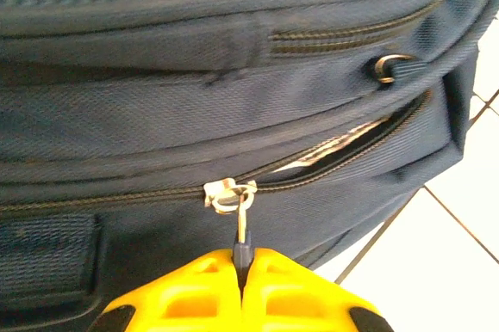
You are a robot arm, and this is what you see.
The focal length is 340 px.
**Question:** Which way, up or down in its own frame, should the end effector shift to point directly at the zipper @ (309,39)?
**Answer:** Up.

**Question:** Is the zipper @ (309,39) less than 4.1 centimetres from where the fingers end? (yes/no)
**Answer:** No.

